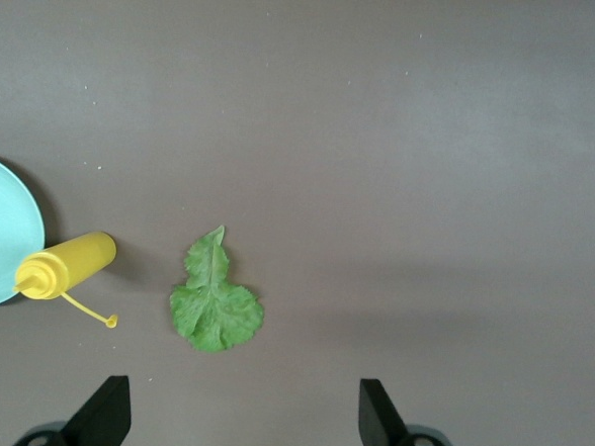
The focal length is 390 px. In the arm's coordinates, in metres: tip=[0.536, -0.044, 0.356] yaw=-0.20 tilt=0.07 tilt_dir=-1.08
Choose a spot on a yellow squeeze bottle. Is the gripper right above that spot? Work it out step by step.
Yellow squeeze bottle: at (47, 272)
Going straight down, the gripper lands at: (250, 243)
Offset right in the image ≈ -0.187 m
Offset up in the image ≈ 0.001 m
Image right, in the arm's axes = (cos(yaw), sin(yaw)) = (cos(-0.20), sin(-0.20)) = (0.980, -0.199)
Image up, in the arm's axes = (-sin(yaw), cos(yaw)) = (0.199, 0.980)
Move = offset right × image right + offset up × image up = -0.187 × (0.980, -0.199) + 0.001 × (0.199, 0.980) = (-0.183, 0.038) m
New position = tip + move = (0.536, -0.044) + (-0.183, 0.038) = (0.353, -0.006) m
Length of the move = √((-0.183)² + 0.038²) = 0.187 m
Lined up (within 0.02 m)? 0.187 ≥ 0.02, so no
